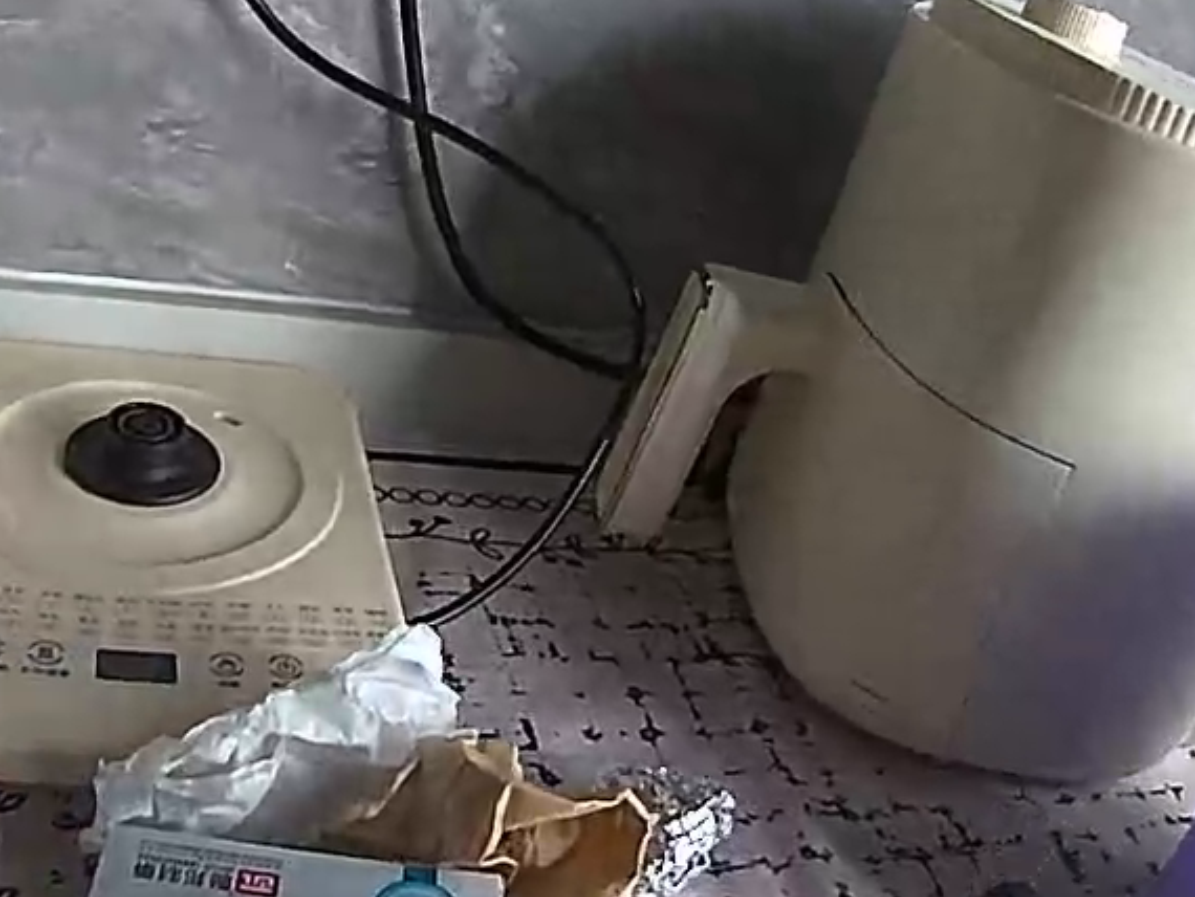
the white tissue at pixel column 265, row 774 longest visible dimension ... 8.8 cm.
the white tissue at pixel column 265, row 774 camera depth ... 32.8 cm.
